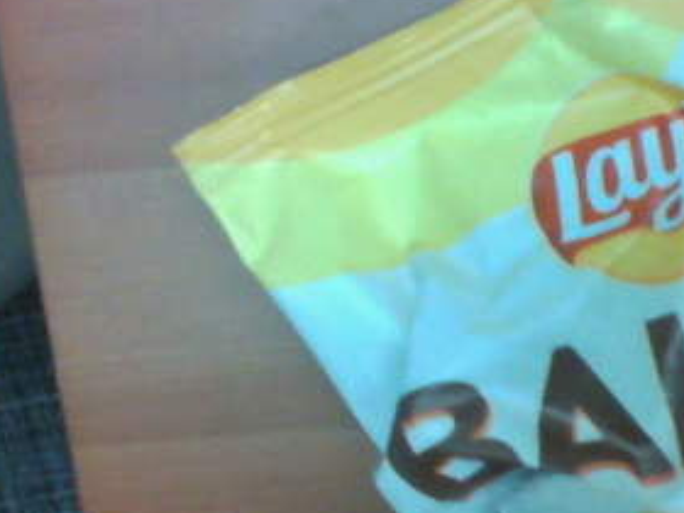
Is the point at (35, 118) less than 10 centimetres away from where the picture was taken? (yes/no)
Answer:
no
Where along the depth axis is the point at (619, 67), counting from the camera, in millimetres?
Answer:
200 millimetres
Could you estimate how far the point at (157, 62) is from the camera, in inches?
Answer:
8.7 inches
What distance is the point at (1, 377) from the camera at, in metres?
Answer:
0.801 metres
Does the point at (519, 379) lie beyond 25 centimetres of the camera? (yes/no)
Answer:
no
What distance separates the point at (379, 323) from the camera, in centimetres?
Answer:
21.2 centimetres
